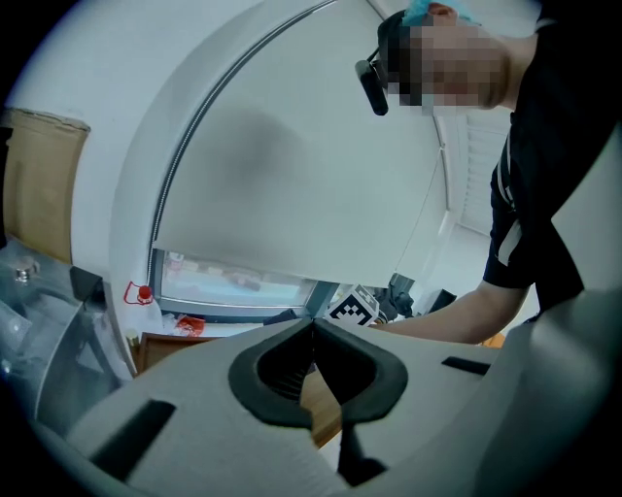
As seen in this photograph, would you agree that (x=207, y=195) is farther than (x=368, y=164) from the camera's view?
No

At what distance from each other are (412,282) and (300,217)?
268.8cm

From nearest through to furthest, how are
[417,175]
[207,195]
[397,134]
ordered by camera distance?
[207,195]
[397,134]
[417,175]

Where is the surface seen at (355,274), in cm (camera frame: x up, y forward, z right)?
(-18.2, 91.8, 28.0)

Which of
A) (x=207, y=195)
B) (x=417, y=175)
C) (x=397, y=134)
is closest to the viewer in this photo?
(x=207, y=195)

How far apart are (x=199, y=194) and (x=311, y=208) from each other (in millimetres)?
381

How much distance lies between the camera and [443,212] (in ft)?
6.85

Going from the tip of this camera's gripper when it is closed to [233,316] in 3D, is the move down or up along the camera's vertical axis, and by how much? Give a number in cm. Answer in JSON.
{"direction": "down", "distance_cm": 29.4}

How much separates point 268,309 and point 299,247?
1.565 feet

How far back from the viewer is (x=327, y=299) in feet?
3.07

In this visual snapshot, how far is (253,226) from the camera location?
459 millimetres

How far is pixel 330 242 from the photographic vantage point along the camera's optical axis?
2.250 ft

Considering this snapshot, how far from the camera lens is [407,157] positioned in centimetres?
84.6

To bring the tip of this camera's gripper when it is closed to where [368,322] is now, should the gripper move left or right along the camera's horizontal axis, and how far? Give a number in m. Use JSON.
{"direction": "right", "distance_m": 0.085}

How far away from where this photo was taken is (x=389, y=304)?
146.7 centimetres

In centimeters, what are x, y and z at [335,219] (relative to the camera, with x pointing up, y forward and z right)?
(11.9, 65.4, 10.8)

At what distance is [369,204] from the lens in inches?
29.90

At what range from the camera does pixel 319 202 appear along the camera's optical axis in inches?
22.52

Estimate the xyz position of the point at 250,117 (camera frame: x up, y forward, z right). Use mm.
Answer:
(374, 327, -179)

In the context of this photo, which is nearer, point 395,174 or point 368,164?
point 368,164

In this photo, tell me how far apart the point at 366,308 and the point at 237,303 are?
2.415 ft

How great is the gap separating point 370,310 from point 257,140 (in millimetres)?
515

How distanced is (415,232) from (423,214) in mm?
224

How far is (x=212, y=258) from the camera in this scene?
16.35 inches

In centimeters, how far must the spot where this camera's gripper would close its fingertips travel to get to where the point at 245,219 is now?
41.6

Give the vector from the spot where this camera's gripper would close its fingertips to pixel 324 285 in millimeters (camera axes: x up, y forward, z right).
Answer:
(-212, 846, 74)

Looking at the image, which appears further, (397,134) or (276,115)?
(397,134)
